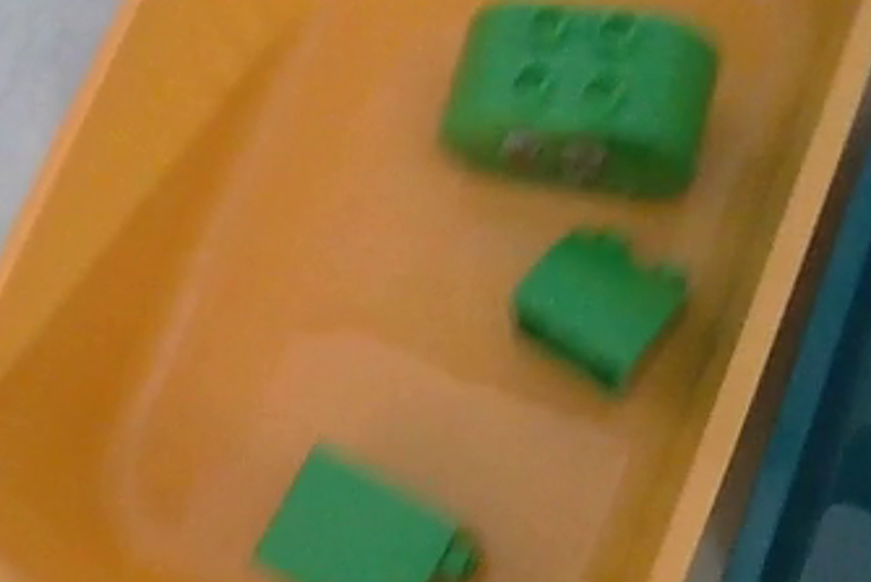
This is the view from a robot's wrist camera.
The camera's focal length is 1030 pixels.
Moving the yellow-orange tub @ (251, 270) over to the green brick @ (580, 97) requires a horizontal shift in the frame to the right.
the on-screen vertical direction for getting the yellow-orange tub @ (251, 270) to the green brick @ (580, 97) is up
